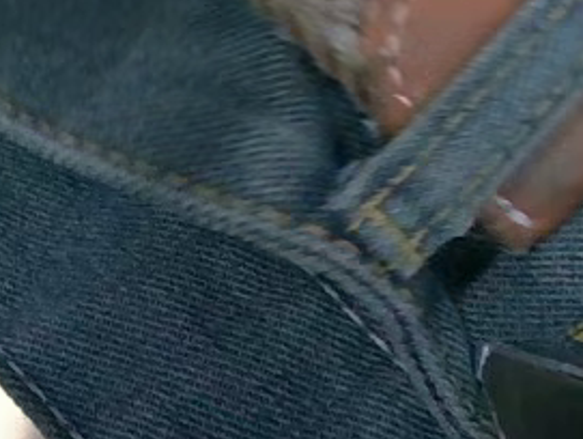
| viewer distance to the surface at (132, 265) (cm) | 11 |
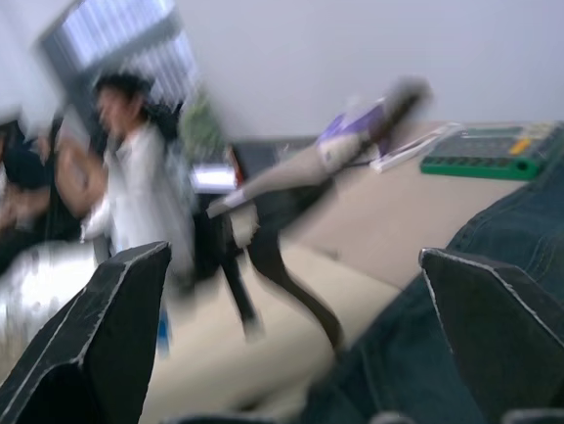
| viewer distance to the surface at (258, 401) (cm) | 29 |
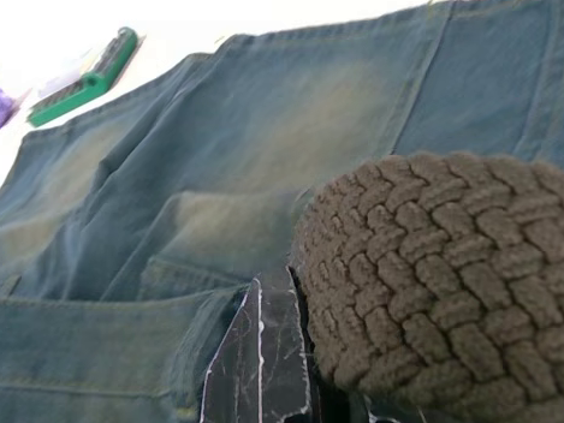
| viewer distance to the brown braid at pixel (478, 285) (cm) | 6 |
